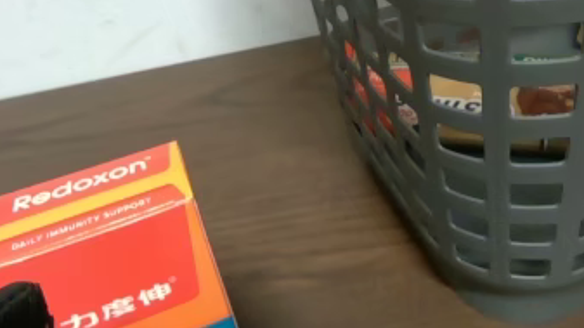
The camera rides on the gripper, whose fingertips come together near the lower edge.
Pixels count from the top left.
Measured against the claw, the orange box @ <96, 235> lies left.
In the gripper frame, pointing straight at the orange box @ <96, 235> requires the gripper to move down.
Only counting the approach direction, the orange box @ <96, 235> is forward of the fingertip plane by 6.4 centimeters.
